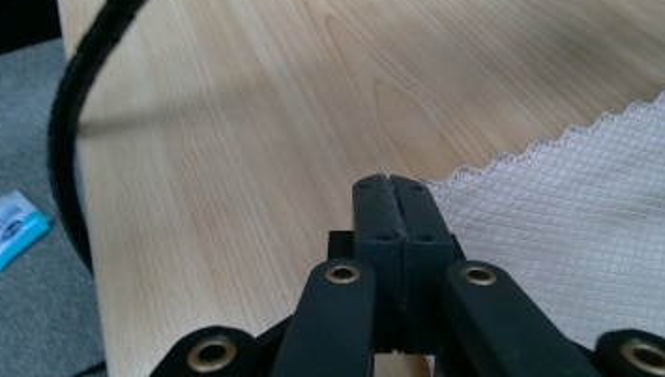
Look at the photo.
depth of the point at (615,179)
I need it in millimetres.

It's 164 mm away.

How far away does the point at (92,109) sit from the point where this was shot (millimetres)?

Approximately 201 mm.

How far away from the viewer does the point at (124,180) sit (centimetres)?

17.6 cm, roughly.

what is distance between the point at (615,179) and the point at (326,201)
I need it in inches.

Approximately 4.8 in.

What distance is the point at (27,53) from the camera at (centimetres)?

115.5 cm.

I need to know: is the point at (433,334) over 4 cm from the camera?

Yes

